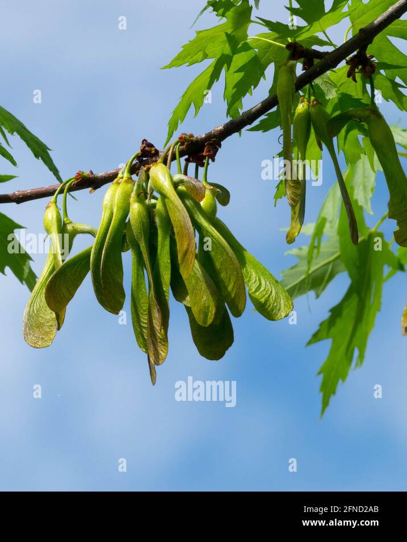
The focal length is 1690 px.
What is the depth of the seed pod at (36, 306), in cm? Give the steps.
Opposite edges: (49, 202), (39, 348)
Physical size ≈ 4.4 cm
Apparent size = √((49 - 39)² + (348 - 202)²) = 146 px
Distance from the camera = focal length · physical size / apparent size = 1690 · 4.4 / 146 = 50.9 cm
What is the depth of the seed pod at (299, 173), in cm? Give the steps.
Opposite edges: (301, 97), (294, 242)
Physical size ≈ 4.3 cm
Apparent size = √((301 - 294)² + (242 - 97)²) = 145 px
Distance from the camera = focal length · physical size / apparent size = 1690 · 4.3 / 145 = 50.1 cm
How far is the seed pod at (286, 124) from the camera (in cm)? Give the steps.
Opposite edges: (286, 61), (286, 180)
Physical size ≈ 3.6 cm
Apparent size = 180 - 61 = 119 px
Distance from the camera = focal length · physical size / apparent size = 1690 · 3.6 / 119 = 51.1 cm
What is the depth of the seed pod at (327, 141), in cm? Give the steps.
Opposite edges: (314, 100), (353, 244)
Physical size ≈ 4.6 cm
Apparent size = √((353 - 314)² + (244 - 100)²) = 149 px
Distance from the camera = focal length · physical size / apparent size = 1690 · 4.6 / 149 = 52.2 cm
